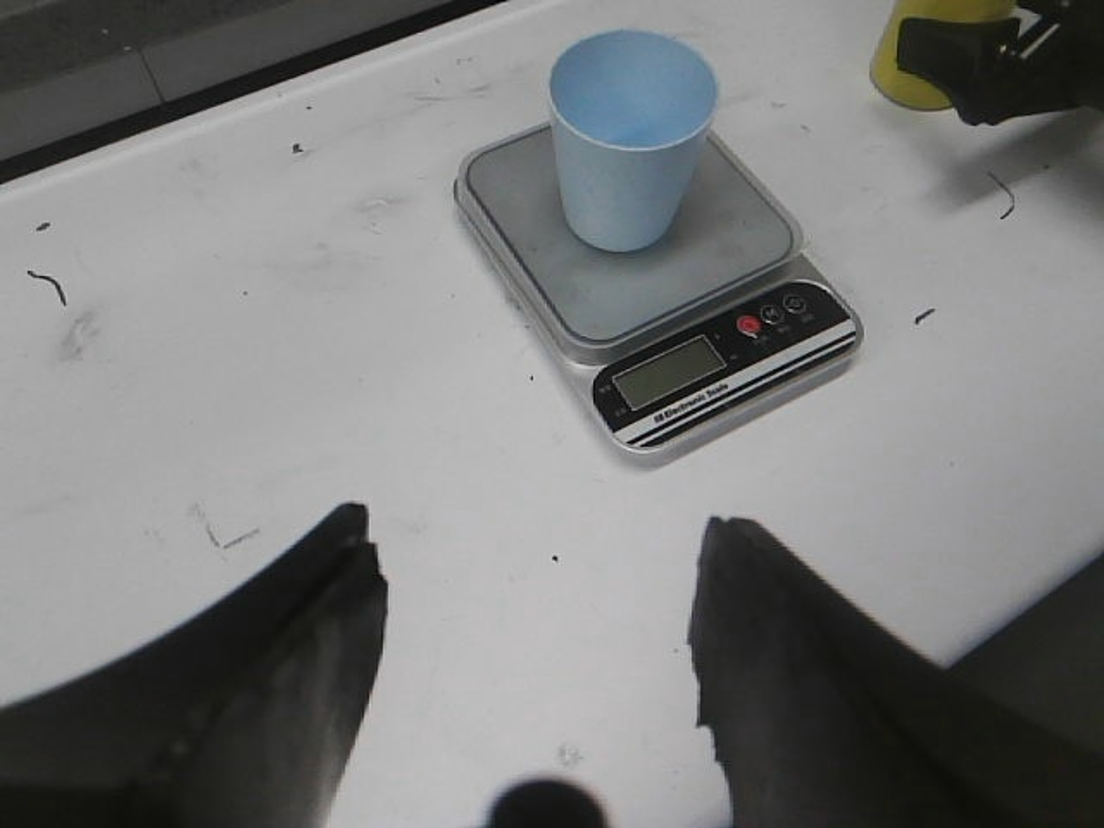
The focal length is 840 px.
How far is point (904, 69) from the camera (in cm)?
48.1
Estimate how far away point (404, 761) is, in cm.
33.9
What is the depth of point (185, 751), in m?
0.064
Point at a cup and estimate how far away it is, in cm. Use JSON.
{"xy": [630, 94], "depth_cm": 40.5}
